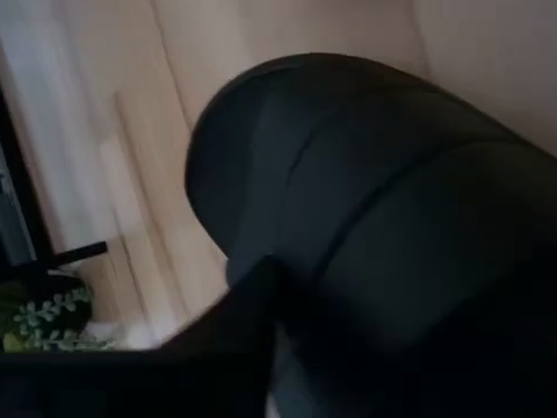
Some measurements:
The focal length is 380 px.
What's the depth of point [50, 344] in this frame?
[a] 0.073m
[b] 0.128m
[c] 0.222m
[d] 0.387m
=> [d] 0.387m
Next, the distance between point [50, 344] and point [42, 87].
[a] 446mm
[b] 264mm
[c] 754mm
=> [b] 264mm
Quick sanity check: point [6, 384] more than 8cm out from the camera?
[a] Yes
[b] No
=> [b] No
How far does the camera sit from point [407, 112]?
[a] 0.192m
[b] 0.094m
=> [b] 0.094m
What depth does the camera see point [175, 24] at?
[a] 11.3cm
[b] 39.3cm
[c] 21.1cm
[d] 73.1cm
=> [c] 21.1cm
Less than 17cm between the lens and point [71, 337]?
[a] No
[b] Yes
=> [a] No
